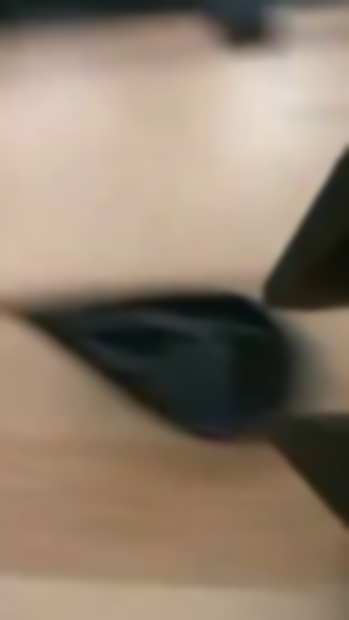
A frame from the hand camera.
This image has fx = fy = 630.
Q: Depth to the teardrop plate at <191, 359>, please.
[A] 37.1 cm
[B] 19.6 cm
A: [B]
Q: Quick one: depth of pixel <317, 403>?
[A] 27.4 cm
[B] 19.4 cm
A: [B]
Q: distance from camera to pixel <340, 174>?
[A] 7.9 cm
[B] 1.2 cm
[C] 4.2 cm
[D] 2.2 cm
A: [A]
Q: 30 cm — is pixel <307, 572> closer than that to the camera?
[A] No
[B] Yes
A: [B]
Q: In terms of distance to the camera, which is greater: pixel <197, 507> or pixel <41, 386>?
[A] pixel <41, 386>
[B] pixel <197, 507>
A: [A]
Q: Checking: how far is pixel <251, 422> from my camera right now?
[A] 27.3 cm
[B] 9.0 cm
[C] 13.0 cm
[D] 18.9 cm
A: [D]
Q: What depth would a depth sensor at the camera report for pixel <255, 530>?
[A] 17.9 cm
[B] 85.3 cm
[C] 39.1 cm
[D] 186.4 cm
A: [A]
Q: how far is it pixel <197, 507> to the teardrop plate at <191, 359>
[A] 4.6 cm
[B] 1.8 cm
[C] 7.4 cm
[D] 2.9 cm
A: [A]
